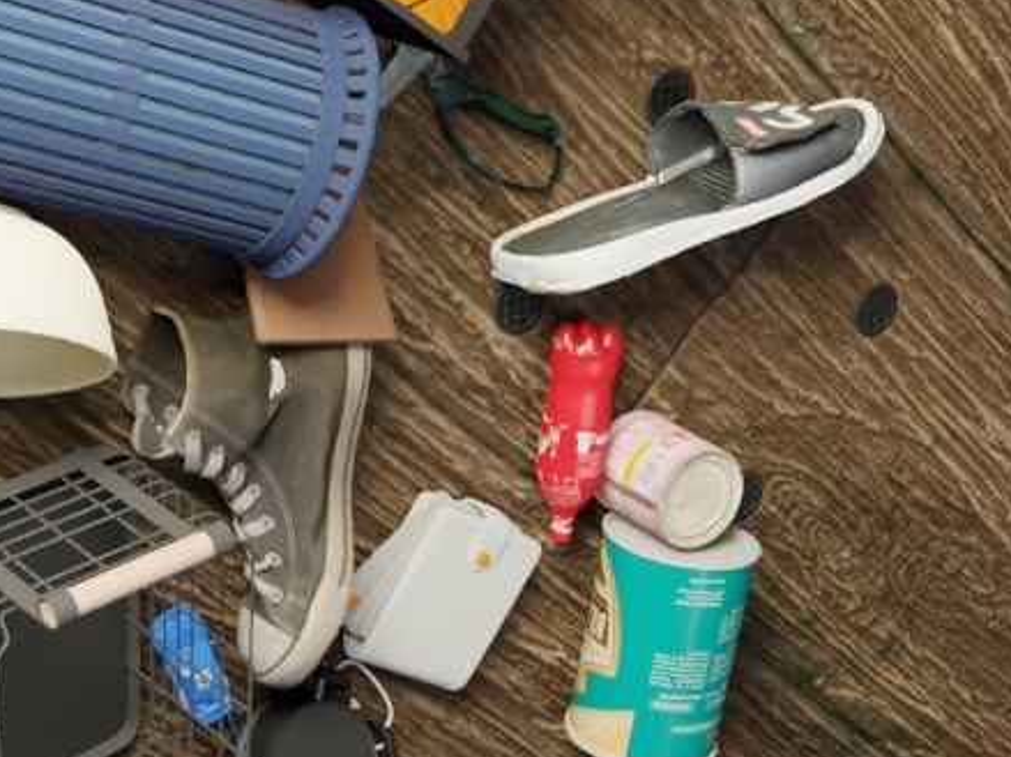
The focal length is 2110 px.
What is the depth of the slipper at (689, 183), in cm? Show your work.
Edges: (490, 263), (876, 106)
Actual size parallel to the image plane ≈ 24.3 cm
Apparent size = √((876 − 490)² + (263 − 106)²) = 417 px
Depth = focal length × actual size ÷ apparent size = 2110 × 24.3 ÷ 417 = 123.0 cm
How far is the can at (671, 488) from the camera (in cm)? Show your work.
Edges: (608, 436), (744, 510)
Actual size parallel to the image plane ≈ 9.7 cm
Apparent size = √((744 − 608)² + (510 − 436)²) = 155 px
Depth = focal length × actual size ÷ apparent size = 2110 × 9.7 ÷ 155 = 132.0 cm
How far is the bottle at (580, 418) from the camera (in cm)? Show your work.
Edges: (590, 320), (556, 544)
Actual size parallel to the image plane ≈ 14.0 cm
Apparent size = √((590 − 556)² + (544 − 320)²) = 227 px
Depth = focal length × actual size ÷ apparent size = 2110 × 14.0 ÷ 227 = 130.1 cm
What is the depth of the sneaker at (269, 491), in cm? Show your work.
Edges: (247, 320), (247, 670)
Actual size parallel to the image plane ≈ 19.5 cm
Apparent size = 670 − 320 = 350 px
Depth = focal length × actual size ÷ apparent size = 2110 × 19.5 ÷ 350 = 117.6 cm
